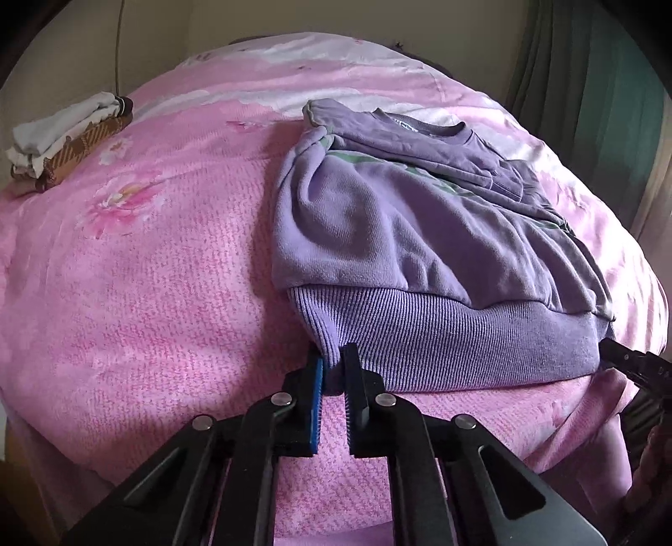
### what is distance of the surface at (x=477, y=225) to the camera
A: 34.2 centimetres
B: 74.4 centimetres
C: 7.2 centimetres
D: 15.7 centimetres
D

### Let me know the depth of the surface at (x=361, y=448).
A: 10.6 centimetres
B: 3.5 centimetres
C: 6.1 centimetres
C

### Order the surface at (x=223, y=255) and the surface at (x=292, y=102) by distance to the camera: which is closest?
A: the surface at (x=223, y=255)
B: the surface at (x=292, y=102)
A

